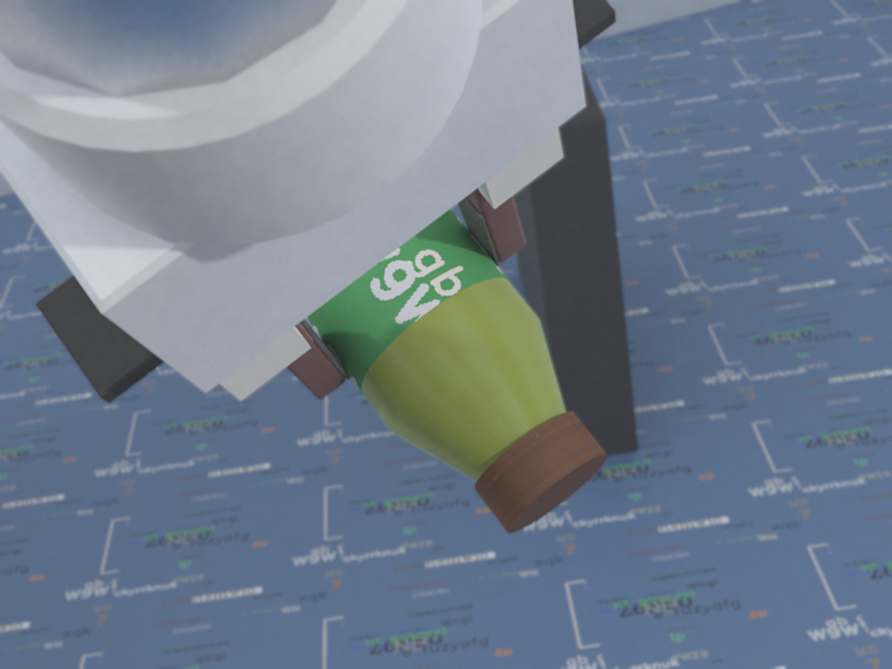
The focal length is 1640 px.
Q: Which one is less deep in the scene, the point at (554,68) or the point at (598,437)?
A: the point at (554,68)
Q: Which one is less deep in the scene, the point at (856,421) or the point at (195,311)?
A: the point at (195,311)
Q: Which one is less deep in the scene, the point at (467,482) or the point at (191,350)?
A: the point at (191,350)
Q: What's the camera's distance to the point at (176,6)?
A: ~7.0 inches
